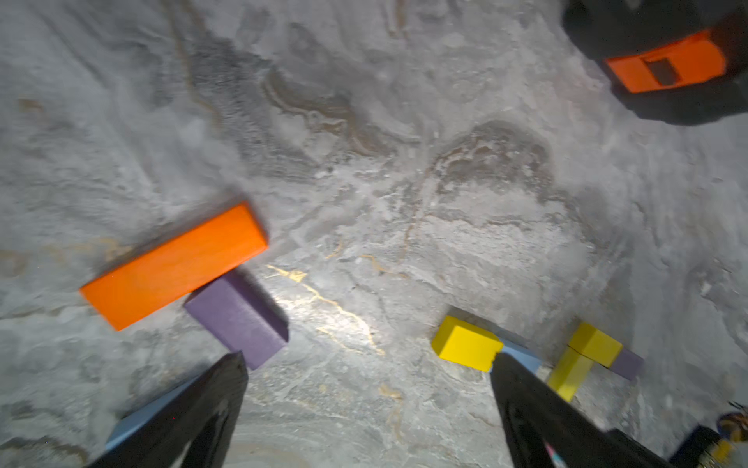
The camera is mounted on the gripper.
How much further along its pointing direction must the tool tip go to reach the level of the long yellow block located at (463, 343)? 89 mm
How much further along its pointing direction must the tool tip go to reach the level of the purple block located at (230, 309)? 56 mm
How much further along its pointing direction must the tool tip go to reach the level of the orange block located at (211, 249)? 62 mm
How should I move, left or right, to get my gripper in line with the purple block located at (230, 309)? Left
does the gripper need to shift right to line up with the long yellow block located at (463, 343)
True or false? True
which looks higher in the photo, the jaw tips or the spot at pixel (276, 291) The spot at pixel (276, 291)
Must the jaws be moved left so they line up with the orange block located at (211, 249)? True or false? True
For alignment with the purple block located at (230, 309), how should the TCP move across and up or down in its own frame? 83 mm to the left, then 27 mm down
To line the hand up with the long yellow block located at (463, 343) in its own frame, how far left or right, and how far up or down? 80 mm to the right, then 95 mm down
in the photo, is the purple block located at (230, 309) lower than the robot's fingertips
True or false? False
